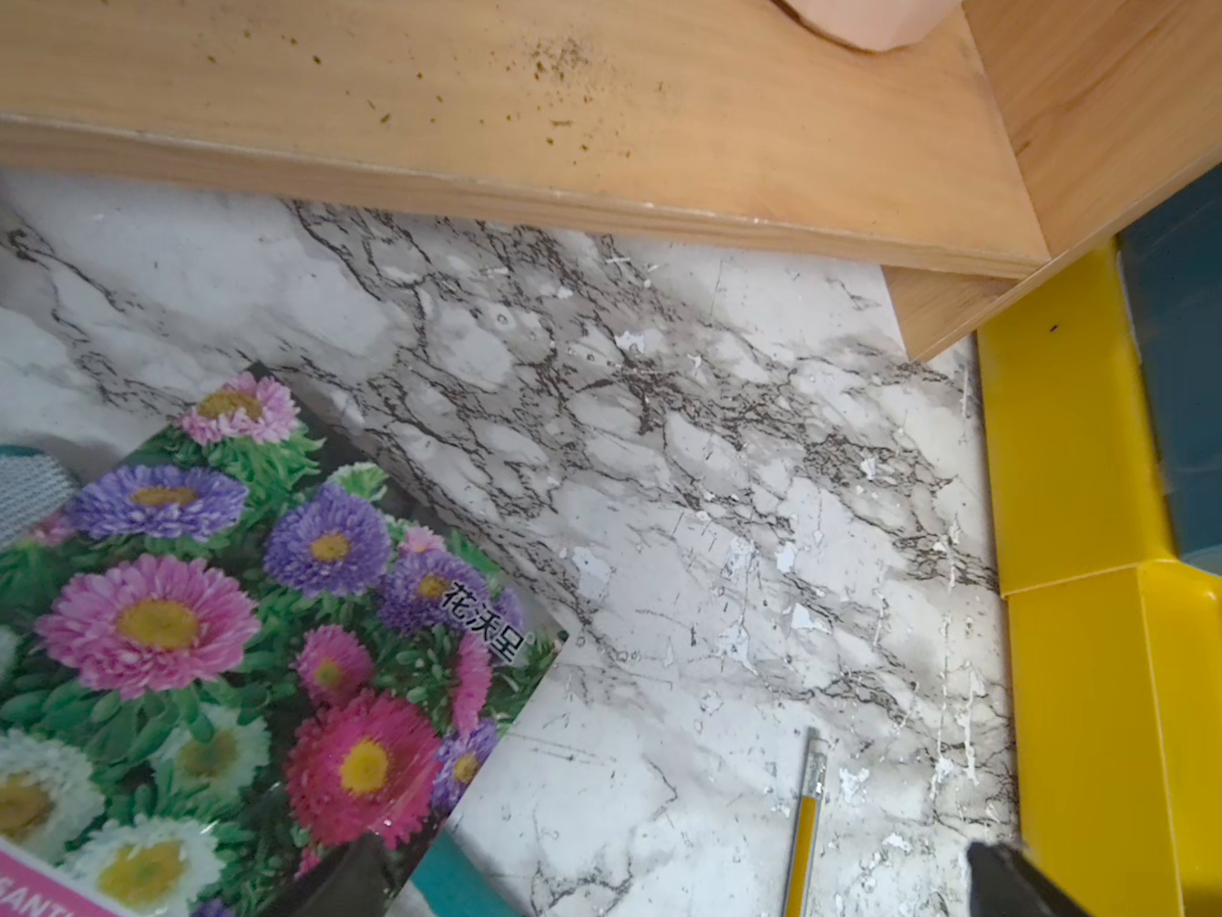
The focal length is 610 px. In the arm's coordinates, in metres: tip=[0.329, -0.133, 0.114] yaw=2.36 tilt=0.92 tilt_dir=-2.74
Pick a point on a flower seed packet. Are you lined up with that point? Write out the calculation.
Flower seed packet: at (229, 676)
Where the gripper would land, going straight down: (518, 827)
Error right in the image ≈ -0.076 m
Error up in the image ≈ 0.034 m
Image right, in the arm's axes = (cos(yaw), sin(yaw)) = (cos(2.36), sin(2.36)) = (-0.710, 0.704)
Image up, in the arm's axes = (-sin(yaw), cos(yaw)) = (-0.704, -0.710)
Move = error right * image right + error up * image up = -0.076 * (-0.710, 0.704) + 0.034 * (-0.704, -0.710) = (0.030, -0.078) m
New position = tip + move = (0.329, -0.133) + (0.030, -0.078) = (0.359, -0.211) m
Length of the move = sqrt(0.030^2 + (-0.078)^2) = 0.084 m
Lined up (within 0.02 m)? 0.084 >= 0.02, so no
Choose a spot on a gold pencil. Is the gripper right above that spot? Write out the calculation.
Gold pencil: at (818, 745)
Where the gripper would land, going straight down: (518, 827)
Error right in the image ≈ 0.106 m
Error up in the image ≈ 0.024 m
Image right, in the arm's axes = (cos(yaw), sin(yaw)) = (cos(2.36), sin(2.36)) = (-0.710, 0.704)
Image up, in the arm's axes = (-sin(yaw), cos(yaw)) = (-0.704, -0.710)
Move = error right * image right + error up * image up = 0.106 * (-0.710, 0.704) + 0.024 * (-0.704, -0.710) = (-0.092, 0.058) m
New position = tip + move = (0.329, -0.133) + (-0.092, 0.058) = (0.237, -0.075) m
Length of the move = sqrt((-0.092)^2 + 0.058^2) = 0.109 m
Lined up (within 0.02 m)? 0.109 >= 0.02, so no
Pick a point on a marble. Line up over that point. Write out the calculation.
Marble: at (666, 417)
Where the gripper would land, going straight down: (518, 827)
Error right in the image ≈ 0.043 m
Error up in the image ≈ 0.134 m
Image right, in the arm's axes = (cos(yaw), sin(yaw)) = (cos(2.36), sin(2.36)) = (-0.710, 0.704)
Image up, in the arm's axes = (-sin(yaw), cos(yaw)) = (-0.704, -0.710)
Move = error right * image right + error up * image up = 0.043 * (-0.710, 0.704) + 0.134 * (-0.704, -0.710) = (-0.125, -0.065) m
New position = tip + move = (0.329, -0.133) + (-0.125, -0.065) = (0.204, -0.198) m
Length of the move = sqrt((-0.125)^2 + (-0.065)^2) = 0.141 m
Already lined up (within 0.02 m)? 0.141 >= 0.02, so no
